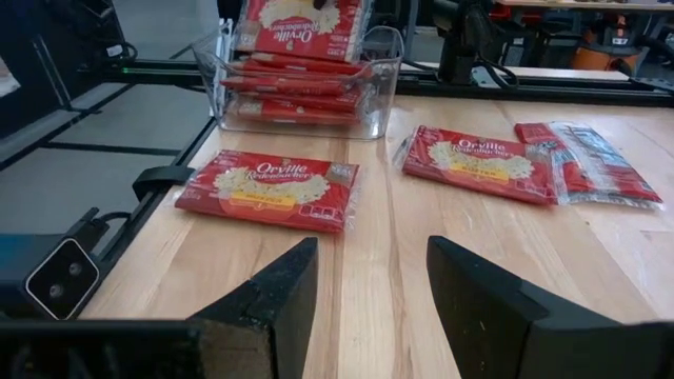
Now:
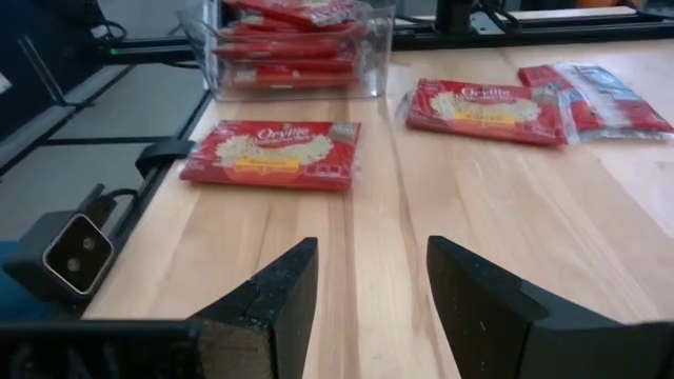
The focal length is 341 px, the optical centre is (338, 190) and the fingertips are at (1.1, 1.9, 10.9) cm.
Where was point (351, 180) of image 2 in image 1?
[344, 223]
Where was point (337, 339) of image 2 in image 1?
out of view
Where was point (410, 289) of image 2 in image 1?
[393, 343]
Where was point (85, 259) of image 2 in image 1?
[69, 285]
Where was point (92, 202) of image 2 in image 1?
[83, 226]
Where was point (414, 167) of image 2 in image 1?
[407, 215]
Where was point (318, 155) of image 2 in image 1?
[314, 195]
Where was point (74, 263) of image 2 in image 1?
[57, 289]
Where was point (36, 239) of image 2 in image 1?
[22, 262]
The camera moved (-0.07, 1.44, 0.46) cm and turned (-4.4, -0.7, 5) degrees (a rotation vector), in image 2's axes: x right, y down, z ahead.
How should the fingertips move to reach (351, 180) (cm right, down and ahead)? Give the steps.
Same point in image 1: (344, 223)
Lens distortion: small
With the camera's turn undone = (344, 223) rotated by (4.4, 0.7, -5) degrees = (350, 196)
Shift in y = 196 − 180 = 16 px
Pixels from centre = 196 − 190 = 6 px
Depth = (focal length × move down − pixels from centre × move ahead) ÷ shift = (341 × 1.44 − 6 × 0.46) ÷ 16 = (491.04 − 2.76) ÷ 16 = 488.28 ÷ 16 = 30.5 cm
Right of the camera = (x − centre x) × depth ÷ focal length = (351 − 338) × 30.5 ÷ 341 = 1.2 cm
Down from the camera = (y − centre y) × depth ÷ focal length = (180 − 190) × 30.5 ÷ 341 = -0.9 cm
From the fingertips = (right, down, depth) − fingertips = (1.2, -0.9, 30.5) − (1.1, 1.9, 10.9) = (0.1, -2.8, 19.6) cm
Between the fingers? no
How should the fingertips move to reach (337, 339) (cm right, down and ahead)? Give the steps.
Same point in image 1: out of view, so can't triangulate
Depth ≈ 20.3 cm
Right of the camera = (x − centre x) × depth ÷ focal length = (337 − 338) × 20.3 ÷ 341 = -0.1 cm
Down from the camera = (y − centre y) × depth ÷ focal length = (339 − 190) × 20.3 ÷ 341 = 8.9 cm
From the fingertips = (right, down, depth) − fingertips = (-0.1, 8.9, 20.3) − (1.1, 1.9, 10.9) = (-1.2, 7.0, 9.4) cm
Between the fingers? no
